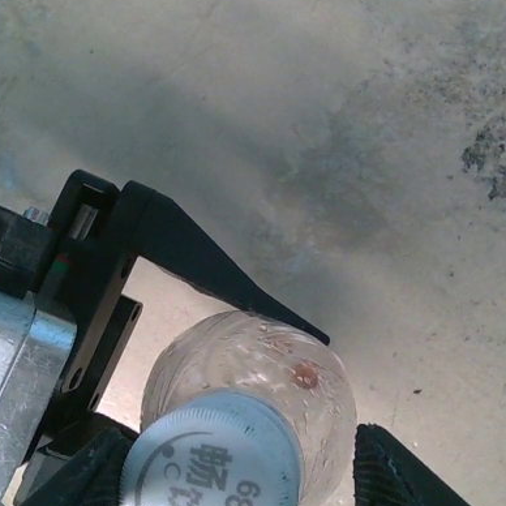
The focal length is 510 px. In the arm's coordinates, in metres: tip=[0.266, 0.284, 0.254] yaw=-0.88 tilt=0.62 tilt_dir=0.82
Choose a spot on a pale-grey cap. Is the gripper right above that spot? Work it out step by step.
Pale-grey cap: pixel (210, 493)
Spot straight below the gripper: (244, 454)
Gap right in the picture ≈ -0.005 m
Gap up in the picture ≈ -0.004 m
Picture right, in the arm's axes = (cos(yaw), sin(yaw)) = (cos(-0.88), sin(-0.88)) = (0.637, -0.771)
Picture up, in the arm's axes = (-sin(yaw), cos(yaw)) = (0.771, 0.637)
Move = gap right * picture right + gap up * picture up = -0.005 * (0.637, -0.771) + (-0.004) * (0.771, 0.637) = (-0.006, 0.001) m
Goal = tip + move = (0.266, 0.284) + (-0.006, 0.001) = (0.260, 0.285) m
Length of the move = sqrt((-0.006)^2 + 0.001^2) = 0.006 m
Lined up (within 0.02 m)? 0.006 < 0.02, so yes
